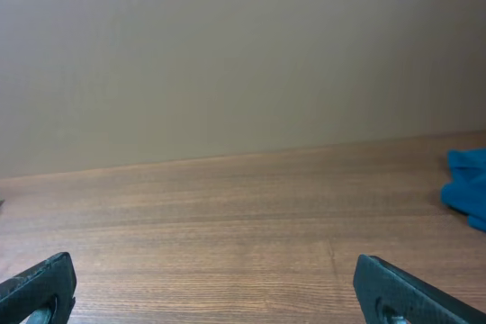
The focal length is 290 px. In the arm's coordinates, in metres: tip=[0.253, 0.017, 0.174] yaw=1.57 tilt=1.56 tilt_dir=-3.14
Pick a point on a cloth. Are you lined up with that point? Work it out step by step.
Cloth: pixel (477, 193)
Spot straight below the gripper: below the picture
Error right in the picture ≈ 0.289 m
Error up in the picture ≈ 0.234 m
Picture right, in the arm's axes = (cos(yaw), sin(yaw)) = (cos(1.57), sin(1.57)) = (0.001, 1.000)
Picture up, in the arm's axes = (-sin(yaw), cos(yaw)) = (-1.000, 0.001)
Move = error right · picture right + error up · picture up = 0.289 · (0.001, 1.000) + 0.234 · (-1.000, 0.001) = (-0.234, 0.289) m
Target = tip + move = (0.253, 0.017) + (-0.234, 0.289) = (0.019, 0.306) m
Distance to move = √((-0.234)² + 0.289²) = 0.372 m
Lined up (within 0.02 m)? 0.372 ≥ 0.02, so no
